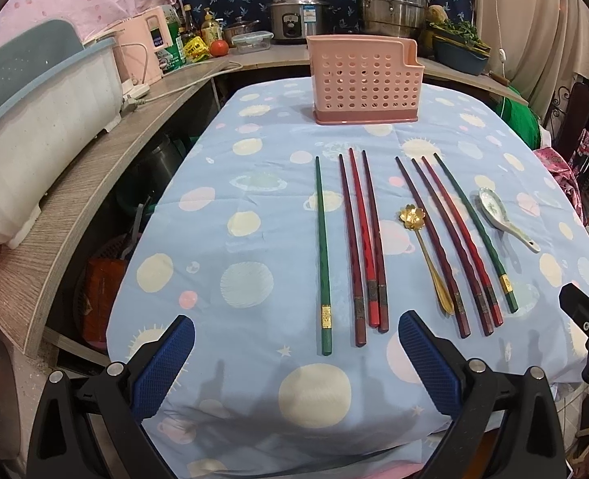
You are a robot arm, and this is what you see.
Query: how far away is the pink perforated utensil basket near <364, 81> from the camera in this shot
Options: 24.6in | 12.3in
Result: 12.3in
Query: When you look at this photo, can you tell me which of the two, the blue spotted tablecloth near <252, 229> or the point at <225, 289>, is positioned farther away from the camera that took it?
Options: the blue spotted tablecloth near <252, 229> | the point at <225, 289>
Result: the blue spotted tablecloth near <252, 229>
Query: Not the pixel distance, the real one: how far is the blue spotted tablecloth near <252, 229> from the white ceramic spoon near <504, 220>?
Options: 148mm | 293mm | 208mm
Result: 293mm
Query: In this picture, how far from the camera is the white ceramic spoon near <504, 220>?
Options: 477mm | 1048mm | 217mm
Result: 217mm
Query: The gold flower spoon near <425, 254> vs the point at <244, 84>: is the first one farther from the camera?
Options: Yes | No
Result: No
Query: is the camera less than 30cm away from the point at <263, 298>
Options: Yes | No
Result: Yes
